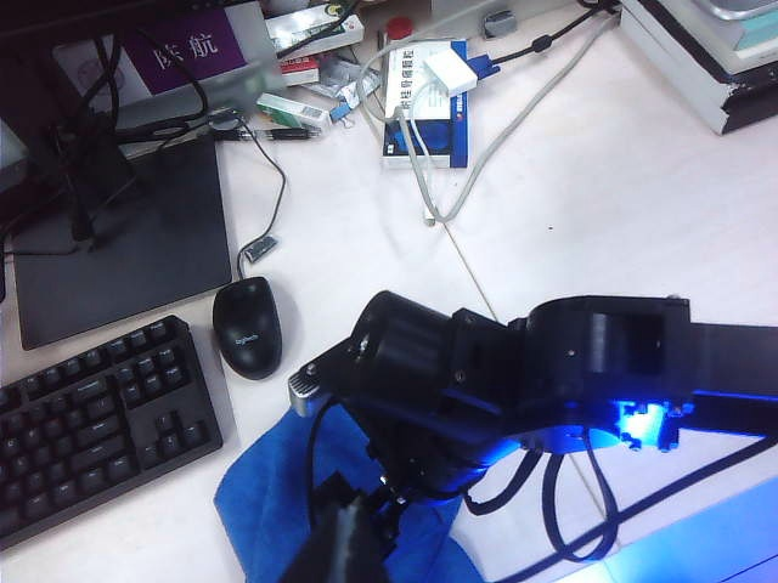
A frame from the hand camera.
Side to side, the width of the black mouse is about 58 millimetres.
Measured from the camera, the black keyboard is 491 millimetres away.
